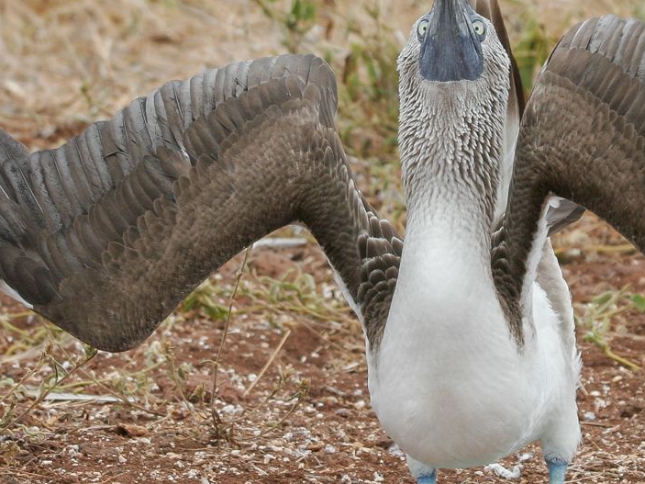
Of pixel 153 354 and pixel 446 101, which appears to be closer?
pixel 446 101

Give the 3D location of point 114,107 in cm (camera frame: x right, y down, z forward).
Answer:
(-79, -51, 1392)

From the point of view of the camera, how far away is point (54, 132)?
1369 centimetres

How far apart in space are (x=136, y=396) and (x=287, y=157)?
197 centimetres

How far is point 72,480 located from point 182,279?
1.24 metres

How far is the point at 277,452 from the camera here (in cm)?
987

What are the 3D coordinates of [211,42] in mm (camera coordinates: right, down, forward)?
(-448, -802, 14735)

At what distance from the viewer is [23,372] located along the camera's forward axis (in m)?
10.6

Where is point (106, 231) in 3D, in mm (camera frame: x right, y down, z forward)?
(-492, -23, 8370)

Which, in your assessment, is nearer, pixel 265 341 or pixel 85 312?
pixel 85 312

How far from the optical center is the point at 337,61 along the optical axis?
13.3 metres

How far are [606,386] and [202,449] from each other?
145cm

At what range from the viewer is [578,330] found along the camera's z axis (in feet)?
36.0

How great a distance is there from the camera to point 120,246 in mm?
8292

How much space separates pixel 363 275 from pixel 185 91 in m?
0.62

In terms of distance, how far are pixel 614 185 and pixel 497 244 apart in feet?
1.73

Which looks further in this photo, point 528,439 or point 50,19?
point 50,19

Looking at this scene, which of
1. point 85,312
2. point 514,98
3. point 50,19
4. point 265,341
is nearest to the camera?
point 85,312

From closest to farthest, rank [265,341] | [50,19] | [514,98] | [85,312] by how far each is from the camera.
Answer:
1. [85,312]
2. [514,98]
3. [265,341]
4. [50,19]

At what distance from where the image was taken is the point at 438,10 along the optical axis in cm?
798

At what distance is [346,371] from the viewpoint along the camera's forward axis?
11080mm

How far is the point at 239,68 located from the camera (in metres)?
8.88

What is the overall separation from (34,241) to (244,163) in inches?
20.3
